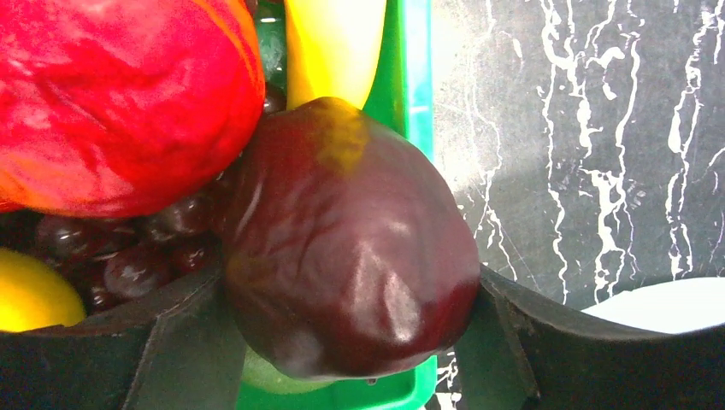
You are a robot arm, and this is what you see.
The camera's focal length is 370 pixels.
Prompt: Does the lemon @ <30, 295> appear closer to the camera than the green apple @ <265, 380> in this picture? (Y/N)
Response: Y

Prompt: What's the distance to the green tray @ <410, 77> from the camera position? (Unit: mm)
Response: About 134 millimetres

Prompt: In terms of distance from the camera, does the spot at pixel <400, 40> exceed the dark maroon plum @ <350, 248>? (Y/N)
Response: Y

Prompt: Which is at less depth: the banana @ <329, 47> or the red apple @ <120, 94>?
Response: The red apple

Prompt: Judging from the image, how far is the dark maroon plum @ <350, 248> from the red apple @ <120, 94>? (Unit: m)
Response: About 0.057 metres

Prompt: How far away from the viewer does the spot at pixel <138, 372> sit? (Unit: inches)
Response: About 2.5 inches

